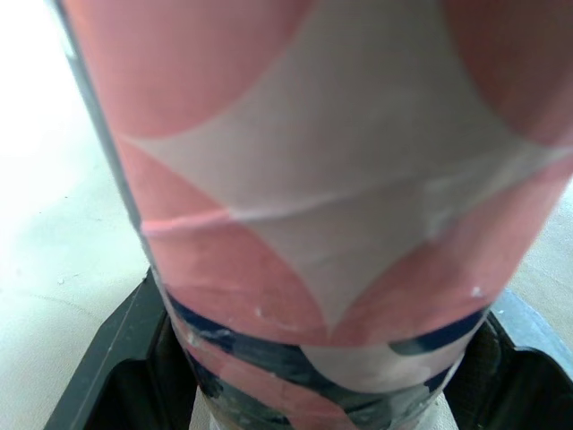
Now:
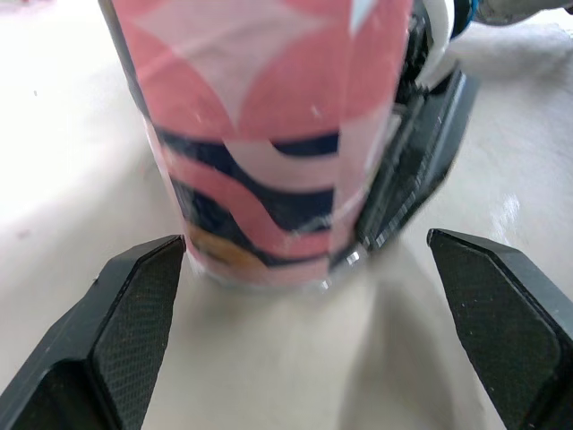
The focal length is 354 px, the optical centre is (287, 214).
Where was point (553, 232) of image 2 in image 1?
out of view
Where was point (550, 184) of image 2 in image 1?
out of view
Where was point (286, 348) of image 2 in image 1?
out of view
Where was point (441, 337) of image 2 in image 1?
out of view
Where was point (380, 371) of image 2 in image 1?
out of view
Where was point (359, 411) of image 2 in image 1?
out of view
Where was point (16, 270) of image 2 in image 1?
out of view
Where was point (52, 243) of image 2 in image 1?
out of view
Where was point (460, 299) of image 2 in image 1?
on the gripper
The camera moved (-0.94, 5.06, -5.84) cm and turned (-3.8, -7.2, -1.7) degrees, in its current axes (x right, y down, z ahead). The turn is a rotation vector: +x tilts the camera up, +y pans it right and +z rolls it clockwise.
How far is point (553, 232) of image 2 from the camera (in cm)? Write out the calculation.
Same point in image 1: out of view, so can't triangulate
Estimated depth: about 11.1 cm
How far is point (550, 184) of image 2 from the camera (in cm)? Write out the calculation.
Same point in image 1: out of view, so can't triangulate
Estimated depth: about 12.7 cm
